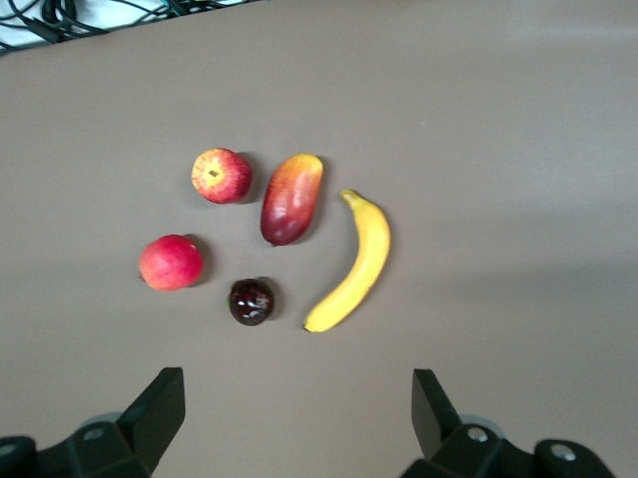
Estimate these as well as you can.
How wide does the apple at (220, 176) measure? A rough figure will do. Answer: 0.07 meters
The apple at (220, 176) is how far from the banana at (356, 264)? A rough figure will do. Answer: 0.20 meters
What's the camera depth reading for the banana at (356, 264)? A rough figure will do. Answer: 0.48 meters
